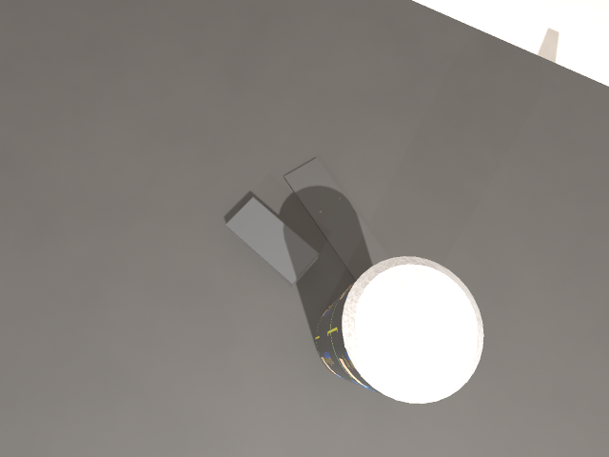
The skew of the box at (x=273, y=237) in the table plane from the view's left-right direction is 41 degrees.
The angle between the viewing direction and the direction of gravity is 17 degrees.
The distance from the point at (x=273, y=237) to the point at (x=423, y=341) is 6 inches.
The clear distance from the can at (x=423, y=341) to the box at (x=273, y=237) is 1 inch.
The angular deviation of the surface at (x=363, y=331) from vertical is 90 degrees.
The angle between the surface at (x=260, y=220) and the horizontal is 0 degrees.
